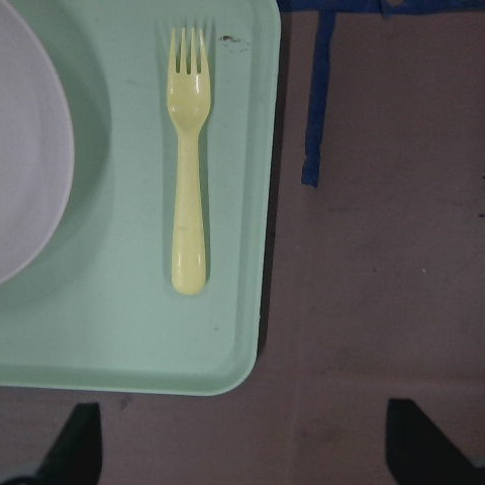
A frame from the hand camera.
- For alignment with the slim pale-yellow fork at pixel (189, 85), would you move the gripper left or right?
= left
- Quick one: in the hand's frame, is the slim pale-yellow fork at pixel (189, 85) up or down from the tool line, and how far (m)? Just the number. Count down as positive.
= -0.137
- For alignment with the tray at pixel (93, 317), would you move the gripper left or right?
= left
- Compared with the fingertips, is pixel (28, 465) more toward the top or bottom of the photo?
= bottom
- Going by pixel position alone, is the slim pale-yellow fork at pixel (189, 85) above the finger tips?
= yes
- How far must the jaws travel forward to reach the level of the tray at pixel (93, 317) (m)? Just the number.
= 0.155
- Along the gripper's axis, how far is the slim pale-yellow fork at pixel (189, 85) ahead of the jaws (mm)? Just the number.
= 122
